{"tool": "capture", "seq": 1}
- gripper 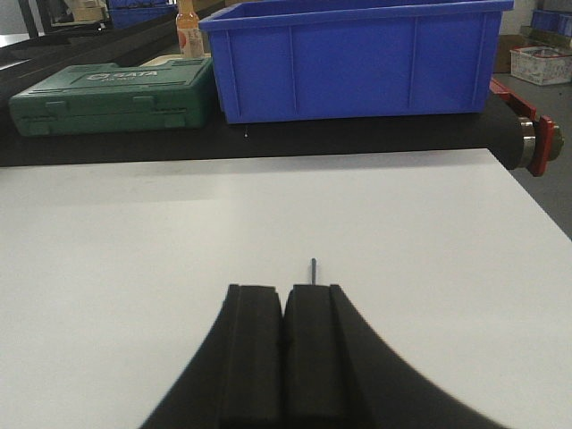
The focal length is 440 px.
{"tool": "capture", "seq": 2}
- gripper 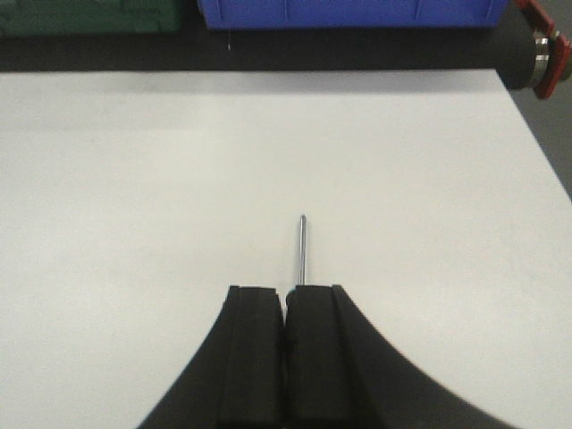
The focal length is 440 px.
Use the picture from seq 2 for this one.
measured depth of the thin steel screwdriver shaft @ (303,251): 429 mm.
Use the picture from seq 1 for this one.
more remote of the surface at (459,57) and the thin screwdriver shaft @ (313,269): The surface at (459,57).
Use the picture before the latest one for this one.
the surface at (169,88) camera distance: 765 mm.
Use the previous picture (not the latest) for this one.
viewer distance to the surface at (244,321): 96 mm.
